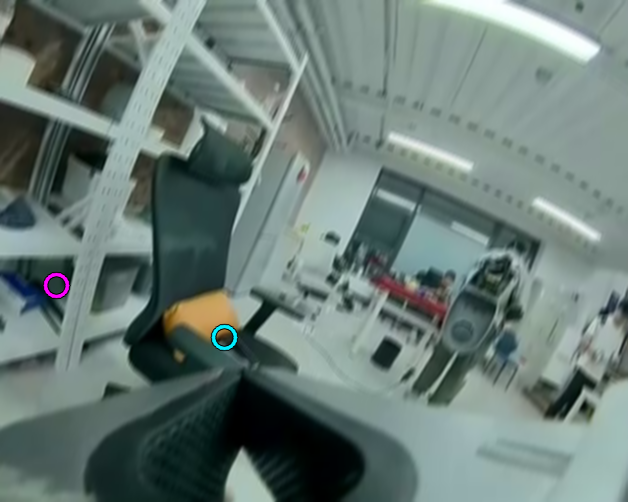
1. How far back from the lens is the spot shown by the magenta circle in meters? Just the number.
0.95
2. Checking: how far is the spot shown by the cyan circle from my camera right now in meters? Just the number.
0.94
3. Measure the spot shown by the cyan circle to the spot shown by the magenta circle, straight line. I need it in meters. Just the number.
0.94
